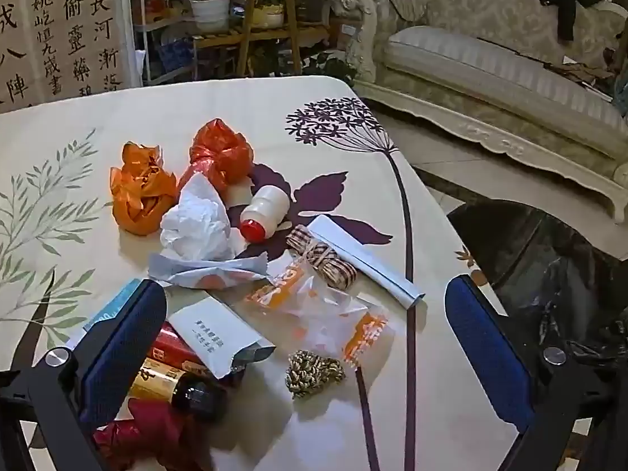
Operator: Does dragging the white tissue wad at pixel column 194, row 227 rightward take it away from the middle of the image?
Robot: no
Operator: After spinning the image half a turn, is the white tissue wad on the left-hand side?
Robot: no
